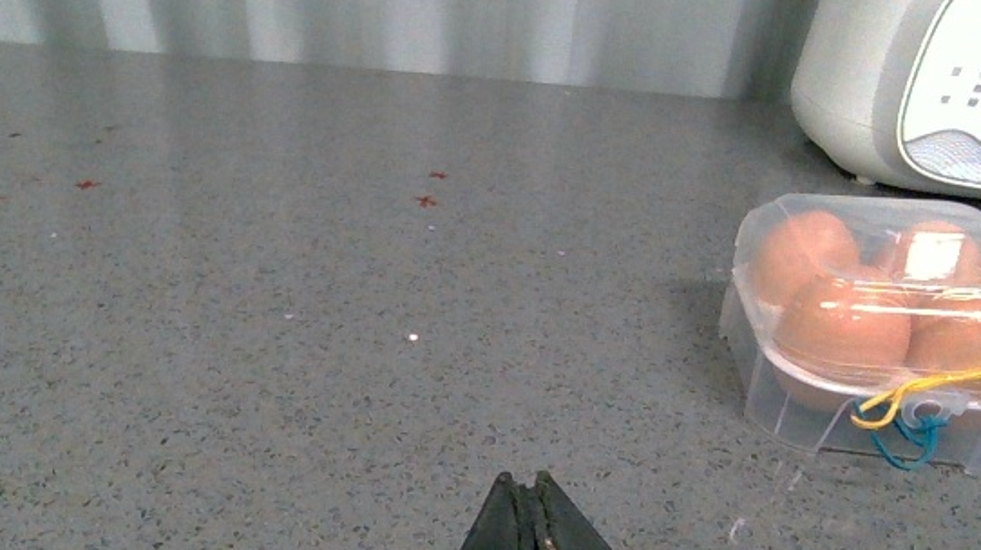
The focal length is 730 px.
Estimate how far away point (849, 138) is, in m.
0.498
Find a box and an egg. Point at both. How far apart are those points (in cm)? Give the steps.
Box: at (860, 299), depth ≈ 24.9 cm
Egg: at (808, 245), depth ≈ 28.5 cm
Offset across the image ≈ 2.4 cm
Depth offset = 28.5 - 24.9 = 3.6 cm
Distance = √(offset across the image² + depth offset²) = √(2.4² + 3.6²) = 4.3 cm
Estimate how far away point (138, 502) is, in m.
0.231
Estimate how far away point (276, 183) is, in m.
0.466
